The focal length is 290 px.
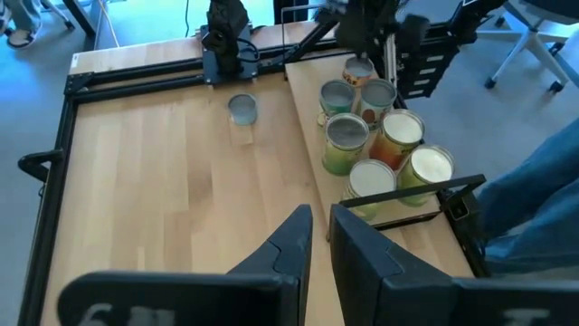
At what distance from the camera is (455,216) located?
1.736 ft

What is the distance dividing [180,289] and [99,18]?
8.680 ft

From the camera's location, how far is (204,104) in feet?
2.22

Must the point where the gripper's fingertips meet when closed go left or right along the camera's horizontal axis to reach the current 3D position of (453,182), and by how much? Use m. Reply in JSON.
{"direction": "right", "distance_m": 0.203}

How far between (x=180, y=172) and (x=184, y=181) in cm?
2.3

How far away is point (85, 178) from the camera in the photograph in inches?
22.90

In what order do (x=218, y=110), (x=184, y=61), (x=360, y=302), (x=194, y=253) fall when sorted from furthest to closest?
(x=184, y=61)
(x=218, y=110)
(x=194, y=253)
(x=360, y=302)

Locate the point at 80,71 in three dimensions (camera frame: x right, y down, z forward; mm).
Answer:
(-524, -234, 716)

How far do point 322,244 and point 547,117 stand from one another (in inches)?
75.26

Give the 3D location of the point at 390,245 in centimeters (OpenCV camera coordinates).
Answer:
(2.4, 2.0, 7.2)

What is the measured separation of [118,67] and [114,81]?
0.04 meters

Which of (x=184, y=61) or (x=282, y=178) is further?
(x=184, y=61)

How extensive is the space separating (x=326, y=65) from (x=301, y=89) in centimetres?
9.6

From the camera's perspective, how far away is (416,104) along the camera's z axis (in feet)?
5.70

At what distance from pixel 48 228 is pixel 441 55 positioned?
3.228 ft

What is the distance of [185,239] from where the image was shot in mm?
525

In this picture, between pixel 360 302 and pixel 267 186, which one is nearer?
pixel 360 302

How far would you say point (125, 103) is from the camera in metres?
0.68

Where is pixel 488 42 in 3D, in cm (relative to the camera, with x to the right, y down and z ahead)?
(138.0, -87.1, 204.1)

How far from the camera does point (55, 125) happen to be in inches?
63.73

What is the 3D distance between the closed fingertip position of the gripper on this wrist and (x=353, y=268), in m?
0.04

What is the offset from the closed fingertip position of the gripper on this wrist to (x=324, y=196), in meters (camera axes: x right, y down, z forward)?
(0.047, 0.036, 0.411)

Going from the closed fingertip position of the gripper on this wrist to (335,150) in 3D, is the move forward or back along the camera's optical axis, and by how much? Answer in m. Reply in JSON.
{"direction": "forward", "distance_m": 0.360}

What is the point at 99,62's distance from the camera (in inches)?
28.70

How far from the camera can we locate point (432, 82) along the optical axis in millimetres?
873

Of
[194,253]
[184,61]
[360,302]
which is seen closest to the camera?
[360,302]

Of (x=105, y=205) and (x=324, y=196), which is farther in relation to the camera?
(x=105, y=205)
